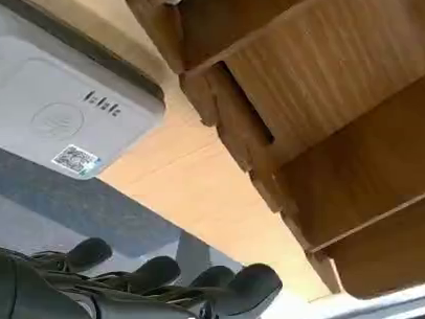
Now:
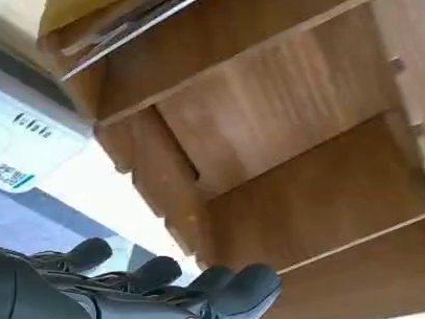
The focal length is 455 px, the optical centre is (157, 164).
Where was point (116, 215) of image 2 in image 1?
[175, 205]
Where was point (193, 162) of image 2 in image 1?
[267, 125]
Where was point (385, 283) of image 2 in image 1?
out of view
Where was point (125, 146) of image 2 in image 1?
[208, 100]
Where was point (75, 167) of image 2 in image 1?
[136, 154]
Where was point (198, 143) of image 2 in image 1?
[272, 103]
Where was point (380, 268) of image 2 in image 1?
out of view
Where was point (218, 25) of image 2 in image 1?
out of view
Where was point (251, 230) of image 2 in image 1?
[334, 185]
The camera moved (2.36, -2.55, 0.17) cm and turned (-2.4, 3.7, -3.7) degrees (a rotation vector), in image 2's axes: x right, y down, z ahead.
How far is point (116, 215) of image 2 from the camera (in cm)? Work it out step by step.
Match in image 1: (175, 205)
Lens distortion: small
Corrected for the turn = (175, 205) rotated by (2.4, -3.7, 3.7) degrees = (144, 186)
Disparity in y = 186 - 215 = -29 px
Pixels from centre = 186 - 164 = 22 px
Depth = (focal length * move down - pixels from centre * move ahead) / disparity = (455 * (-2.55) - 22 * 0.17) / (-29) = (-1160.25 - 3.74) / (-29) = -1163.99 / (-29) = 40.1 cm
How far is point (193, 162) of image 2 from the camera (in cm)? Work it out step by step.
Match in image 1: (267, 125)
Lens distortion: small
Corrected for the turn = (267, 125) rotated by (2.4, -3.7, 3.7) degrees = (240, 113)
Disparity in y = 113 - 162 = -49 px
Pixels from centre = 113 - 164 = -51 px
Depth = (focal length * move down - pixels from centre * move ahead) / disparity = (455 * (-2.55) - (-51) * 0.17) / (-49) = (-1160.25 - (-8.67)) / (-49) = -1151.58 / (-49) = 23.5 cm
